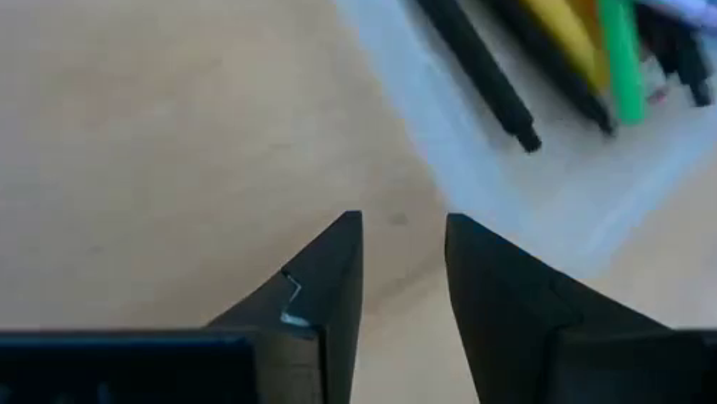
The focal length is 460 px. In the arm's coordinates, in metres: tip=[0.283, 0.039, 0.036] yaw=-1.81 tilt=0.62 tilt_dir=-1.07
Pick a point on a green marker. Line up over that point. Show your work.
Green marker: at (612, 6)
Where the gripper would land: (339, 221)
Error right in the image ~ 0.099 m
Error up in the image ~ 0.077 m
Image right, in the arm's axes = (cos(yaw), sin(yaw)) = (cos(-1.81), sin(-1.81)) = (-0.237, -0.972)
Image up, in the arm's axes = (-sin(yaw), cos(yaw)) = (0.972, -0.237)
Move = error right * image right + error up * image up = 0.099 * (-0.237, -0.972) + 0.077 * (0.972, -0.237) = (0.051, -0.114) m
Goal = tip + move = (0.283, 0.039) + (0.051, -0.114) = (0.334, -0.075) m
Distance to move = sqrt(0.051**2 + (-0.114)**2) = 0.125 m
Lined up before moving (within 0.02 m)? 0.125 >= 0.02, so no
